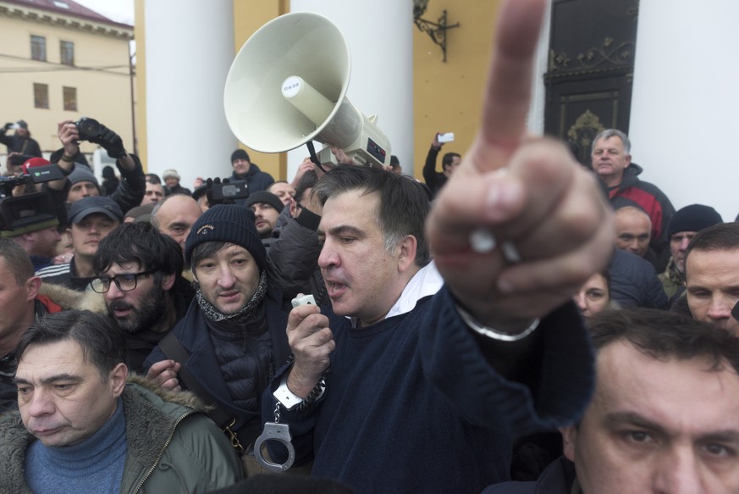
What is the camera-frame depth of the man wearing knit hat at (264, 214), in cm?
381.6
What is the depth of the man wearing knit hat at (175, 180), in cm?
605.1
